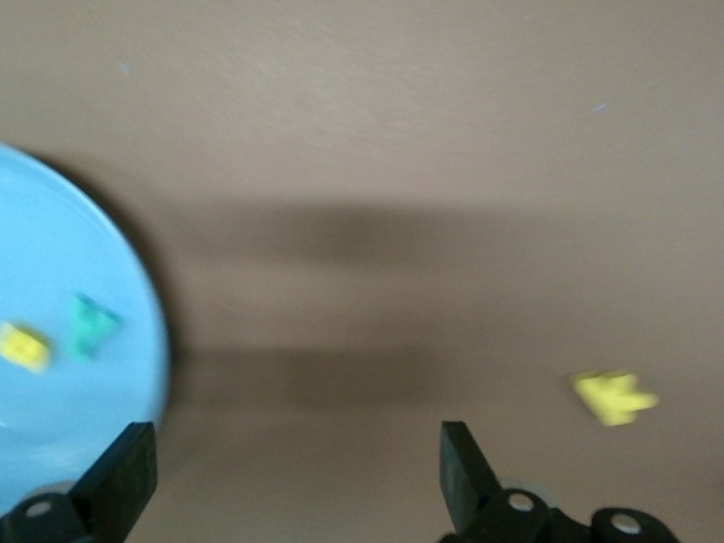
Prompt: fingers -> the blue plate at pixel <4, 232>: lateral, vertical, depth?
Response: 0.158 meters left, 0.064 meters up and 0.088 meters forward in the hand's frame.

